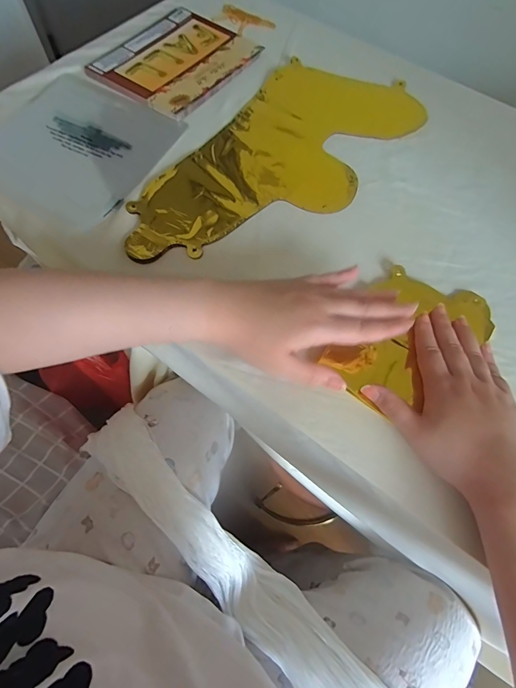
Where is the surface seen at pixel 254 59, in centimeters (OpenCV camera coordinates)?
(-0.5, -41.6, 53.8)

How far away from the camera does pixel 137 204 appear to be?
41.9 centimetres

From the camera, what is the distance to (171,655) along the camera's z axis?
328 millimetres

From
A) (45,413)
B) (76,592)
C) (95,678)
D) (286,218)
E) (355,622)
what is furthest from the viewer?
(45,413)

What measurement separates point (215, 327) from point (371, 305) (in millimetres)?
134

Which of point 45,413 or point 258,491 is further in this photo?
point 258,491

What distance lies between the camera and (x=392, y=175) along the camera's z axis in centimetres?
46.5

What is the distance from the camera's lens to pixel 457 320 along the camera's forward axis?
1.204 ft

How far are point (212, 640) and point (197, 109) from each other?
636 mm

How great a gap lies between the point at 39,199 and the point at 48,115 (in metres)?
0.161

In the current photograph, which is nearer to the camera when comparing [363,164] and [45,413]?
[363,164]

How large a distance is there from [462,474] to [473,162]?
40.8 centimetres

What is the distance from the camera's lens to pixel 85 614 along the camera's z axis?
0.979 ft

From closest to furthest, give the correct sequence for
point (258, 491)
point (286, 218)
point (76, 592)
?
point (76, 592) → point (286, 218) → point (258, 491)

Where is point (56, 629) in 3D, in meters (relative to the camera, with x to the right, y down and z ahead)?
(-0.148, 0.209, 0.270)

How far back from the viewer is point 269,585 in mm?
484

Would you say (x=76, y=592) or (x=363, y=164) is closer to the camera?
(x=76, y=592)

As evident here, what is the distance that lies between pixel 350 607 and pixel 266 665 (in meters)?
0.126

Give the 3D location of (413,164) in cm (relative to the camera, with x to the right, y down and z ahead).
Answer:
(20.1, -23.1, 47.4)

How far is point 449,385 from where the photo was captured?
1.043ft

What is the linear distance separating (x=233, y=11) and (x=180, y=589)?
2.803 feet

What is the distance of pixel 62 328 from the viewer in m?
0.308

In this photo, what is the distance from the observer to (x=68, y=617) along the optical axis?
28.3 cm
